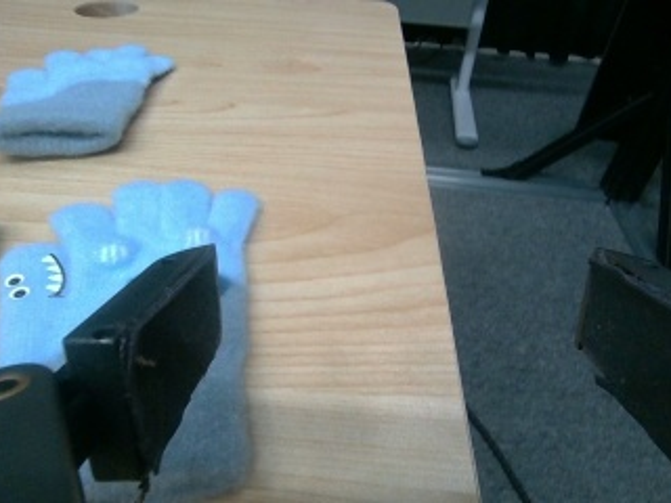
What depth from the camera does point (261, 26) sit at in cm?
37.5

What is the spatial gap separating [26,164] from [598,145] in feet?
5.353

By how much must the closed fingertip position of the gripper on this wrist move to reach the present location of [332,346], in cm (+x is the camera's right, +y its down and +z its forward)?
(-1.4, 2.4, 3.5)

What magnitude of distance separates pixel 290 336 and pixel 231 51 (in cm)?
25.7

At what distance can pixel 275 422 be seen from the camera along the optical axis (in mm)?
129

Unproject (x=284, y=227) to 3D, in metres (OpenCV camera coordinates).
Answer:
(-0.021, -0.010, 0.190)

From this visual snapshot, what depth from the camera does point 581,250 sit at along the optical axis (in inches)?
43.81

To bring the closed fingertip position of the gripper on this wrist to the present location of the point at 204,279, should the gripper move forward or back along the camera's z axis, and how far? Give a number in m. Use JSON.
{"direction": "back", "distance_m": 0.025}

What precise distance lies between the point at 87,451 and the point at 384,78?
29.1 centimetres

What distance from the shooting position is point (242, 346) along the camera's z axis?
0.442 feet

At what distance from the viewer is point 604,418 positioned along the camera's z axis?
785mm

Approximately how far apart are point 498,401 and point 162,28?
0.759 meters

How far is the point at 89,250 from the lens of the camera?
0.161 m

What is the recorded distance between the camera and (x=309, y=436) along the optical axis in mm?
126

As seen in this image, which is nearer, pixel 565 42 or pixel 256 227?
pixel 256 227

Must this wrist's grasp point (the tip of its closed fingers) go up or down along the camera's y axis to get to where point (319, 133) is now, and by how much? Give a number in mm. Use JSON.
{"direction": "up", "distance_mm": 71}

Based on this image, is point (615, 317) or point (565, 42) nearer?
point (615, 317)

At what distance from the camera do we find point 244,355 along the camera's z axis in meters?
0.133

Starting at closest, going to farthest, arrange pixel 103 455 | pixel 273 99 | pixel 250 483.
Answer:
pixel 103 455 < pixel 250 483 < pixel 273 99

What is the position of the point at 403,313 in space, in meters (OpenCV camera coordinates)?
(0.024, 0.022, 0.158)

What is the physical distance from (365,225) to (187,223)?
0.071 m

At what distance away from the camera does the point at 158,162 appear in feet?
0.728

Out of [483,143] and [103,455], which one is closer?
[103,455]

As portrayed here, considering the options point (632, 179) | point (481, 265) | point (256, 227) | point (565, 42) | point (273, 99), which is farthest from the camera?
point (565, 42)

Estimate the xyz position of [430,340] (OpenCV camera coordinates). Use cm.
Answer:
(3.2, 3.0, 15.0)

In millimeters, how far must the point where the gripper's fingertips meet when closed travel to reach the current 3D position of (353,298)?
52

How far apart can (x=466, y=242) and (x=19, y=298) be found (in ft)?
3.470
